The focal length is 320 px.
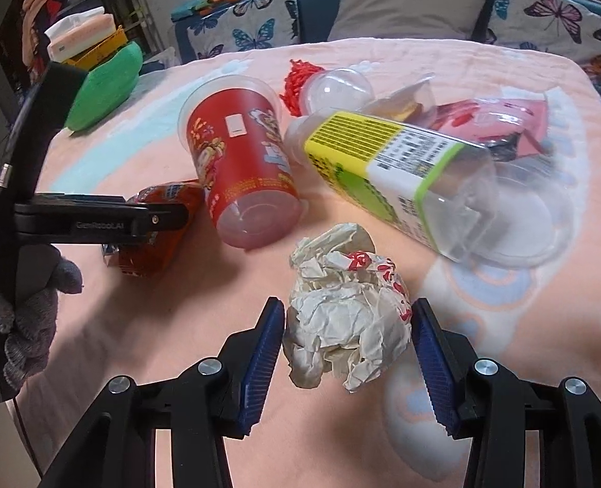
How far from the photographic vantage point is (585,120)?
0.209 meters

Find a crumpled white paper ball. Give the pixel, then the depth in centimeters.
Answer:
(344, 330), 9.3 centimeters

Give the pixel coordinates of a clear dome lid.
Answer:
(339,91)

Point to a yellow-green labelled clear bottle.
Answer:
(396,166)

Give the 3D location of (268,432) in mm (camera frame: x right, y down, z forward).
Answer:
(-20, 96, 142)

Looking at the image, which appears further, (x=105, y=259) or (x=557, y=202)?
(x=105, y=259)

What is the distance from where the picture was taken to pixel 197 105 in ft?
0.719

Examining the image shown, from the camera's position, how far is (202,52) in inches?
48.47

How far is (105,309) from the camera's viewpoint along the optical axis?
8.78 inches

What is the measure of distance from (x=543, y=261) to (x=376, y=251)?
0.352ft

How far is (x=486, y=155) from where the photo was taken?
0.397 ft

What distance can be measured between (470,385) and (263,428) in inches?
4.52

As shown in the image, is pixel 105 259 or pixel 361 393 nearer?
pixel 361 393

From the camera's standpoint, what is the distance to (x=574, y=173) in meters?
0.180

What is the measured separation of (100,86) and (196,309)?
1.782 feet

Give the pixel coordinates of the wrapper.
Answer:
(154,248)

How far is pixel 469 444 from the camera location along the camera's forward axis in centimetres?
11.0

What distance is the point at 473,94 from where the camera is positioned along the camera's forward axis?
27.1 cm

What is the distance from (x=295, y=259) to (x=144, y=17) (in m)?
2.140

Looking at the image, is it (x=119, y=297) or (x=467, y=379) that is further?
(x=119, y=297)

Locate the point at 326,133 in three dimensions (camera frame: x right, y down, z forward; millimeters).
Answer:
(15, -68, 188)
